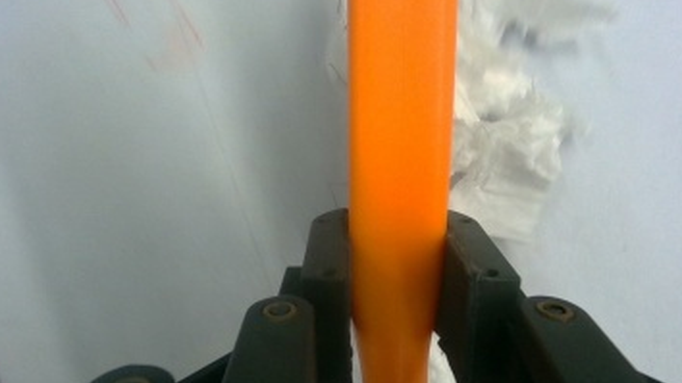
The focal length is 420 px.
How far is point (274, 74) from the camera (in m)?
0.180
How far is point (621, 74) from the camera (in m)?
0.196
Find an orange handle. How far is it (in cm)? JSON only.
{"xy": [401, 20], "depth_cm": 7.8}
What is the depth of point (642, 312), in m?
0.185
